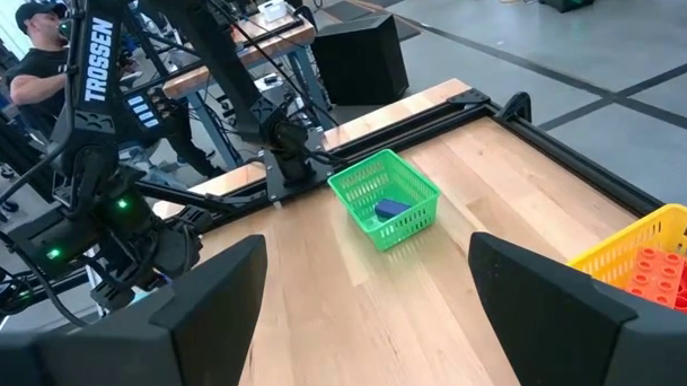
[request] How far is the green tray at (355, 190) from the yellow tray at (639, 248)?
[A] 0.36 m
[B] 0.19 m
[reply] A
[request] How far off is the spot at (181, 95) from whoever took this picture?
[A] 0.43 m
[B] 1.68 m
[C] 0.22 m
[D] 0.85 m
[reply] B
[request] Could you tell me how far apart the spot at (235, 316) and the spot at (402, 221) really are?
[A] 0.41 m
[B] 0.98 m
[C] 0.26 m
[D] 0.63 m
[reply] A
[request] How far from the camera would you say the yellow tray at (639, 248) is?
[A] 0.22 m
[B] 0.58 m
[C] 0.36 m
[reply] C
[request] Does the gap between the lens and the green tray at (355, 190) exceed 1 m?
[A] No
[B] Yes
[reply] A
